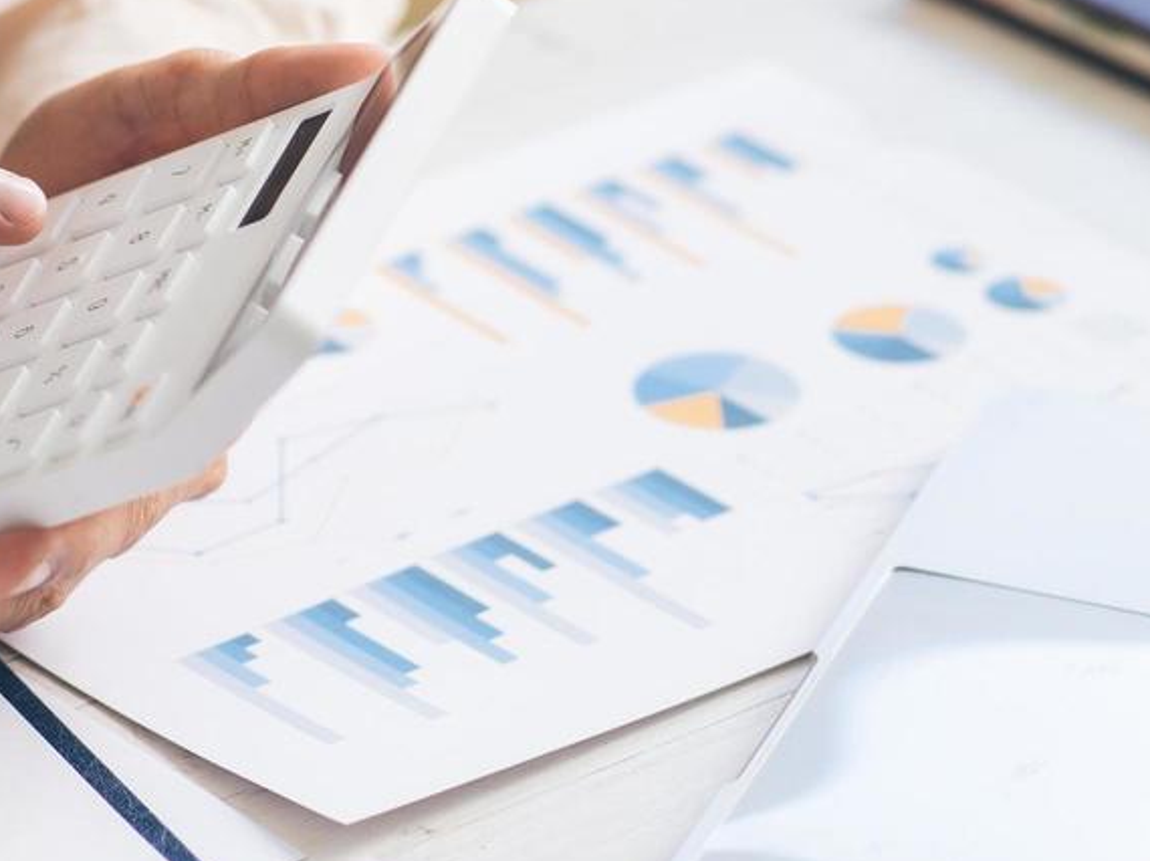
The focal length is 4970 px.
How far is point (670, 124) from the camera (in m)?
1.293
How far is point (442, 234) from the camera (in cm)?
124.1
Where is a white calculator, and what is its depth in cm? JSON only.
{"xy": [118, 325], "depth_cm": 103.9}
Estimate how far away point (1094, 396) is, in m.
1.172
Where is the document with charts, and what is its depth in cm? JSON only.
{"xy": [630, 438], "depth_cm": 115.5}
